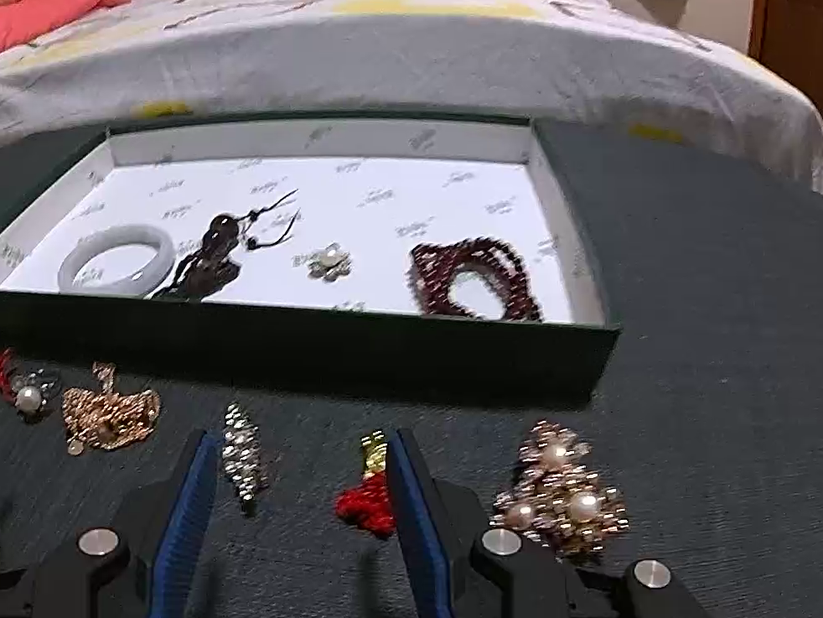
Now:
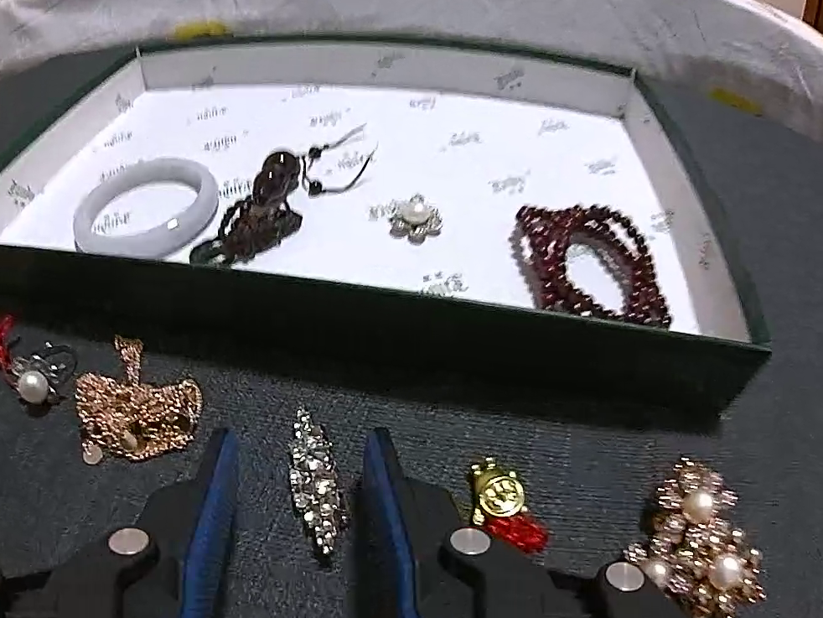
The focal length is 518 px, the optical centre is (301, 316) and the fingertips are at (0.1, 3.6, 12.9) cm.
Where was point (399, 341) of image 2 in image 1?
[305, 349]
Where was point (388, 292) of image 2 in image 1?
[306, 309]
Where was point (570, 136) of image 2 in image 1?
[475, 183]
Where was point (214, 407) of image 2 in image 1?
[169, 409]
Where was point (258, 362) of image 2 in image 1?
[203, 375]
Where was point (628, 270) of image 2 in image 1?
[507, 287]
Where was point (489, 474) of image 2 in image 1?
[375, 443]
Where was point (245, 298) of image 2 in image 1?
[194, 324]
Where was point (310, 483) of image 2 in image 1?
[237, 453]
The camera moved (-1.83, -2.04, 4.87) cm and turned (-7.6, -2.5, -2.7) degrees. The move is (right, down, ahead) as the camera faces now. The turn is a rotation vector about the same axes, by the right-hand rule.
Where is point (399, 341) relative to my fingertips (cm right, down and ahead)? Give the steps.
Match in image 1: (305, 349)
Lens distortion: small
With the camera's turn undone = (305, 349) rotated by (7.6, 2.5, 2.7) degrees = (328, 281)
Disparity in x = 328 − 399 = -71 px
Pixels from centre = 328 − 301 = 27 px
Depth = (focal length × move right − pixels from centre × move ahead) / disparity = (518 × (-1.83) − 27 × 4.87) / (-71) = (-947.94 − 131.49) / (-71) = -1079.43 / (-71) = 15.2 cm
Right of the camera = (x − centre x) × depth / focal length = (399 − 301) × 15.2 / 518 = 2.9 cm
Down from the camera = (y − centre y) × depth / focal length = (341 − 316) × 15.2 / 518 = 0.7 cm
Offset = (right, down, depth) − fingertips = (2.9, 0.7, 15.2) − (0.1, 3.6, 12.9) = (2.8, -2.9, 2.3) cm
Between the fingers? no
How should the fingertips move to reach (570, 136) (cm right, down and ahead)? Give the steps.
Match in image 1: (475, 183)
Lens distortion: too large to triangulate
Estimated depth ≈ 24.2 cm
Right of the camera ≈ 14.7 cm
Down from the camera ≈ -9.8 cm
Offset = (right, down, depth) − fingertips = (14.7, -9.8, 24.2) − (0.1, 3.6, 12.9) = (14.6, -13.4, 11.3) cm
Between the fingers? no
